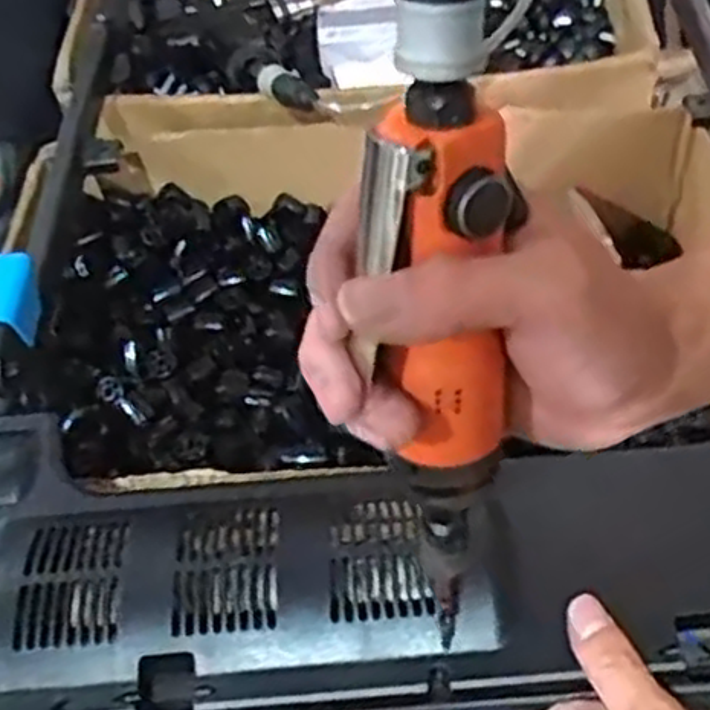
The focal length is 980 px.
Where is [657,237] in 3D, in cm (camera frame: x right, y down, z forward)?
(25.0, -9.7, 79.8)

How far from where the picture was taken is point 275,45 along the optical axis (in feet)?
2.823

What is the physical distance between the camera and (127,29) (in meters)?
0.938

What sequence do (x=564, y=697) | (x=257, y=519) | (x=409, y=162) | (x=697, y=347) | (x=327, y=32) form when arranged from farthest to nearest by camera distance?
(x=327, y=32) → (x=257, y=519) → (x=564, y=697) → (x=697, y=347) → (x=409, y=162)

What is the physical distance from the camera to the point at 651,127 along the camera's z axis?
2.477ft

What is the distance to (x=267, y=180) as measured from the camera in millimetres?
806

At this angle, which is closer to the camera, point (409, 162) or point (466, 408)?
point (409, 162)

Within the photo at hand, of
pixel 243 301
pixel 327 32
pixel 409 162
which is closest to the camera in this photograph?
pixel 409 162

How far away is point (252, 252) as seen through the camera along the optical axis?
2.544 feet

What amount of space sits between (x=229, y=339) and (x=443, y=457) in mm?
424

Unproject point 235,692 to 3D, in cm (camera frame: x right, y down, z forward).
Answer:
(-5.1, 14.4, 43.3)

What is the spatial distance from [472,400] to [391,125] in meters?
0.092

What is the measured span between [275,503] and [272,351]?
0.868 ft

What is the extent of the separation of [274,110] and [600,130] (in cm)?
26.0

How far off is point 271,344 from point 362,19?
15.07 inches

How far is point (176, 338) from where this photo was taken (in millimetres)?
716

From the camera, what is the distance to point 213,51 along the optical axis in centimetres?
85.5

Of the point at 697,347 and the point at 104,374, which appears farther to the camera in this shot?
the point at 104,374

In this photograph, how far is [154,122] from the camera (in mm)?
774

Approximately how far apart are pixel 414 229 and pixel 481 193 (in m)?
0.021

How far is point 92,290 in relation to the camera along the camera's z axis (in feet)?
2.441

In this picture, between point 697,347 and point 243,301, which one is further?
point 243,301

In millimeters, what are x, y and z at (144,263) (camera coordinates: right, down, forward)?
(-161, -71, 753)
